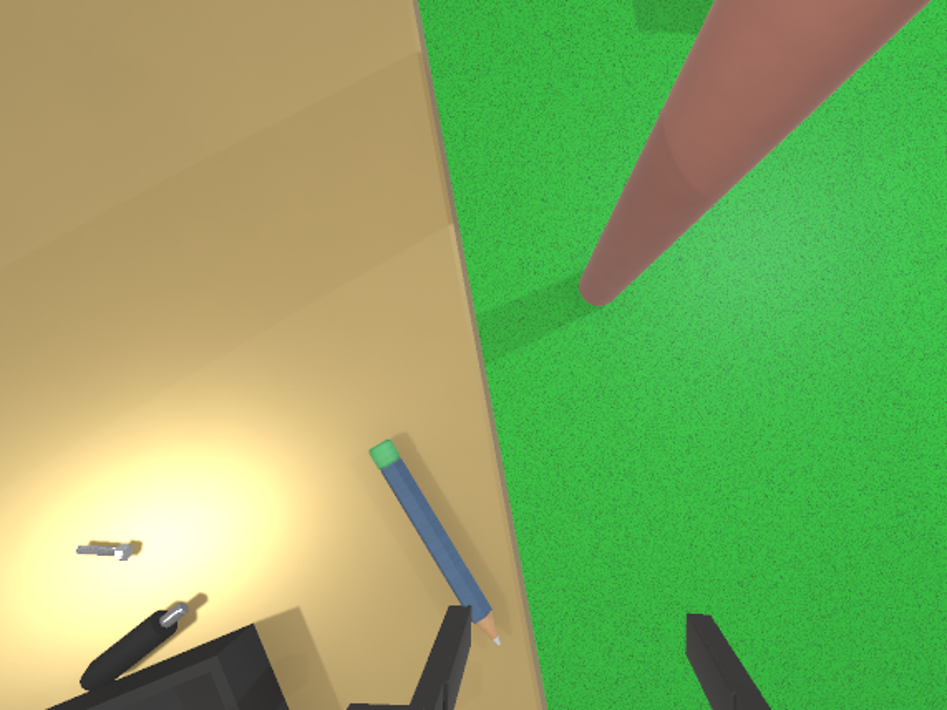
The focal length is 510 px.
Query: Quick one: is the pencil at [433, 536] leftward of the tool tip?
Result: Yes.
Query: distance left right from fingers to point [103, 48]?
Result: Approximately 20.6 cm left.
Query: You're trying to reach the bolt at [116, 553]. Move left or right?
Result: Left, no doubt.
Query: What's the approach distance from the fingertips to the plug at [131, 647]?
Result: Around 4.5 cm to go.
